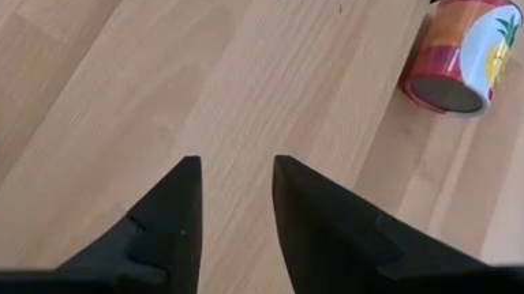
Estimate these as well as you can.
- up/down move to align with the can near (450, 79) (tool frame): Down by 40 millimeters.
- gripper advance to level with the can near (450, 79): 221 millimeters.
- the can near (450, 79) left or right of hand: Right.
